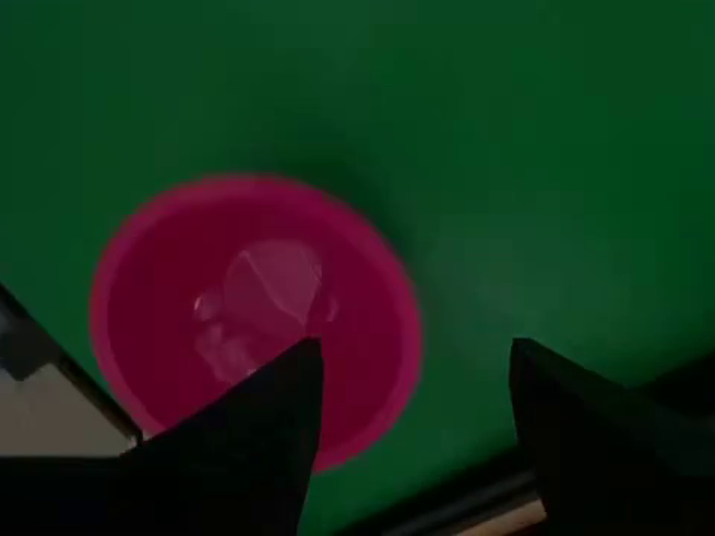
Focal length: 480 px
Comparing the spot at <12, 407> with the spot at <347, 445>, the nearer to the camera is the spot at <347, 445>.
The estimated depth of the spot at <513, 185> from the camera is 7.6 inches.
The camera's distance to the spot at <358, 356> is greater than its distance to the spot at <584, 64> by 1.3 inches.
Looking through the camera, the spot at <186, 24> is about 7.3 inches away.
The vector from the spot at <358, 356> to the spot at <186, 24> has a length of 5.8 inches.
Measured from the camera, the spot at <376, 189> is 7.9 inches away.
